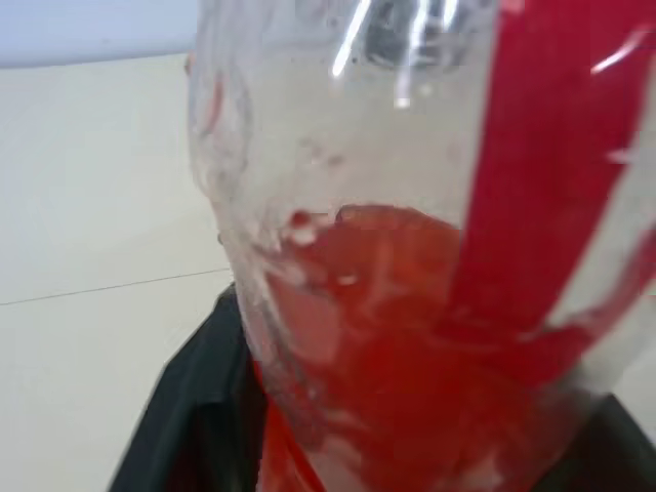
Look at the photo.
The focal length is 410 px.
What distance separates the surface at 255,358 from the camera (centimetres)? 7.0 cm
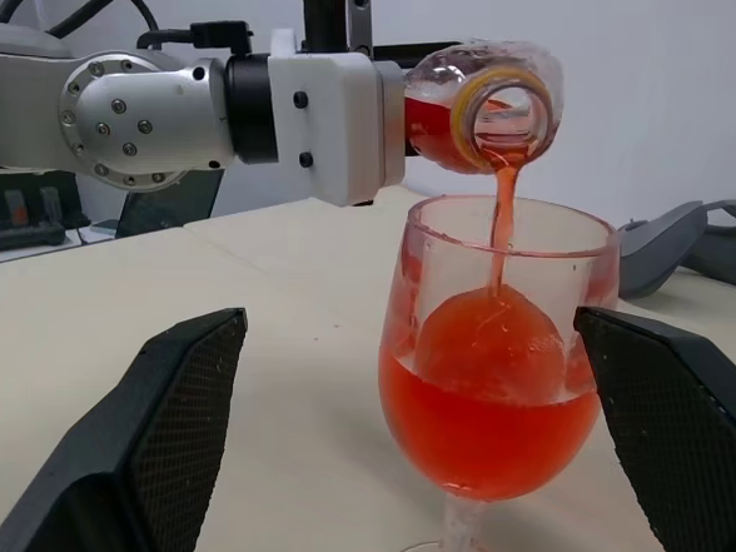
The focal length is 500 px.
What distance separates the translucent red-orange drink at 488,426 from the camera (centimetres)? 13.6 cm
